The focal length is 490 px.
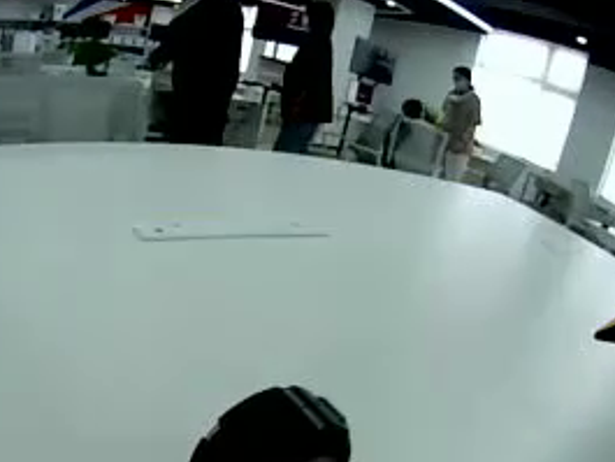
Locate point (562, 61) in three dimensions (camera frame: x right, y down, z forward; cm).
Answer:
(321.2, -233.3, 547.3)

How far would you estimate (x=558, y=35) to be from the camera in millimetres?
5458

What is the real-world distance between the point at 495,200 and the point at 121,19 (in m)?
6.169

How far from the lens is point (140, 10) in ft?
20.489

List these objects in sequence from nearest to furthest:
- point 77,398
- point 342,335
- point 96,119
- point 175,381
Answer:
1. point 77,398
2. point 175,381
3. point 342,335
4. point 96,119

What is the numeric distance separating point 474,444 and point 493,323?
0.933 feet

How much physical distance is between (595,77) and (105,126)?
5.890 m

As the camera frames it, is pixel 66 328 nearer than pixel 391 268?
Yes

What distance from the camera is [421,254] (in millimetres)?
816

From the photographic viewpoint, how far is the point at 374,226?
35.60 inches

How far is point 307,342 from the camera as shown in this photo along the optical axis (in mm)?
451

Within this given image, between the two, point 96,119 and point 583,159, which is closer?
point 96,119

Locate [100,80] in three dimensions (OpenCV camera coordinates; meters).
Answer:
(-0.507, -0.407, 1.142)

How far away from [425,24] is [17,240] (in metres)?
7.494

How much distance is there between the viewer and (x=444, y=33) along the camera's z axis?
262.72 inches

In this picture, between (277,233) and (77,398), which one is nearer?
(77,398)

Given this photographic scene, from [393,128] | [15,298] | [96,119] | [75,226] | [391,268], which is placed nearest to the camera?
[15,298]

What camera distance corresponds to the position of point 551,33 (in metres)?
5.533

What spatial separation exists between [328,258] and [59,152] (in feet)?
2.088

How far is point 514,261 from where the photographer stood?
97.5 centimetres

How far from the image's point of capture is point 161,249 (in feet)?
1.879

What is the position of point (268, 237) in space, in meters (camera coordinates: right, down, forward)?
(-0.056, 0.010, 0.697)

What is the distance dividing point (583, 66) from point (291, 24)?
3.764 meters
